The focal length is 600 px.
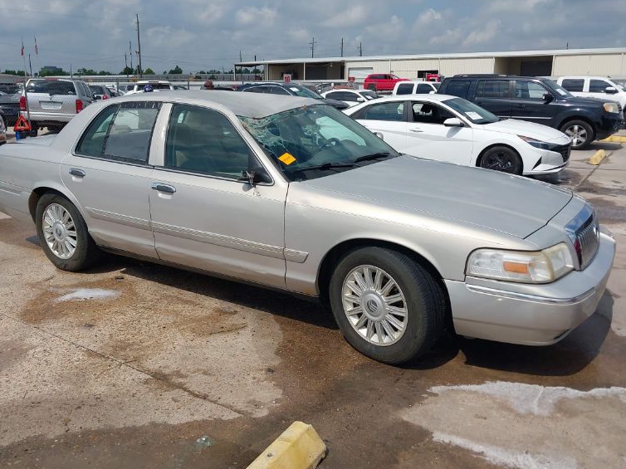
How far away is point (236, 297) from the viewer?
4.89 meters

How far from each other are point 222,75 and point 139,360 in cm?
6617

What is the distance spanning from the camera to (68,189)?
513 cm

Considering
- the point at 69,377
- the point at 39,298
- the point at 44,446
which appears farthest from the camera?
the point at 39,298

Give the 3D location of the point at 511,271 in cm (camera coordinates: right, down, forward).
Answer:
(109, 20, 328)

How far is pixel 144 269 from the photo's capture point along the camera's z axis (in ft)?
18.4

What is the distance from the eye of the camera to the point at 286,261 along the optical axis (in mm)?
3978

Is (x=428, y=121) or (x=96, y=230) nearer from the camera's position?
(x=96, y=230)

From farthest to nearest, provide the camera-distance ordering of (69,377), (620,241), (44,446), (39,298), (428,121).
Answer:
1. (428,121)
2. (620,241)
3. (39,298)
4. (69,377)
5. (44,446)

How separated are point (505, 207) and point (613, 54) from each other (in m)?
46.3

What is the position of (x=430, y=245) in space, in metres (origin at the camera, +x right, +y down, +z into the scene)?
(0.67, 0.06, 3.43)

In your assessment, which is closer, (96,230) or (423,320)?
(423,320)

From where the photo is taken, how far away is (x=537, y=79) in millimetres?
14091

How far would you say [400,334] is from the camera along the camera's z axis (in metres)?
3.62

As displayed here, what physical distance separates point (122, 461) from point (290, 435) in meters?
0.81

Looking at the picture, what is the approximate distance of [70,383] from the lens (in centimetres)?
355

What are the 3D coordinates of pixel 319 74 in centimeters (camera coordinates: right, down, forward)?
(70, -1810, 6728)

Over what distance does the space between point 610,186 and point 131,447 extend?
9.41 metres

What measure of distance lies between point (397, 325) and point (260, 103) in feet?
6.98

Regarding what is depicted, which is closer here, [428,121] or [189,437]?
[189,437]

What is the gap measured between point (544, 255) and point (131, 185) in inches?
120

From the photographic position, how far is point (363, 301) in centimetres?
372

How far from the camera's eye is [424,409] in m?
3.29
